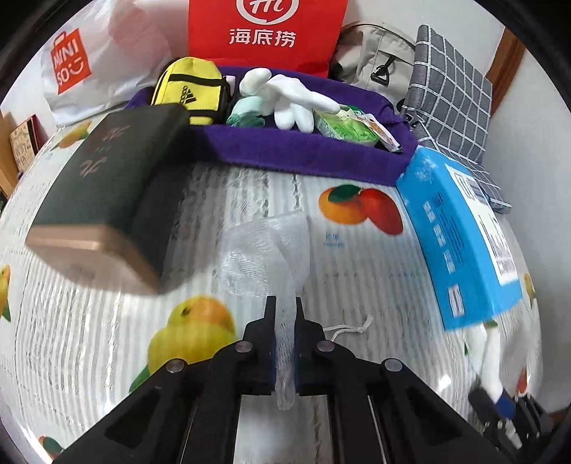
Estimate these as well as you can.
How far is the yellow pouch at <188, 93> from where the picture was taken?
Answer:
0.166 meters
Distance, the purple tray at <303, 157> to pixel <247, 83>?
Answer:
0.101 meters
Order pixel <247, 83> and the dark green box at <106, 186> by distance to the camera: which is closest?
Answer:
the dark green box at <106, 186>
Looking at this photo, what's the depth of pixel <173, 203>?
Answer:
0.131 meters
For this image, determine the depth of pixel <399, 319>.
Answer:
0.133 meters
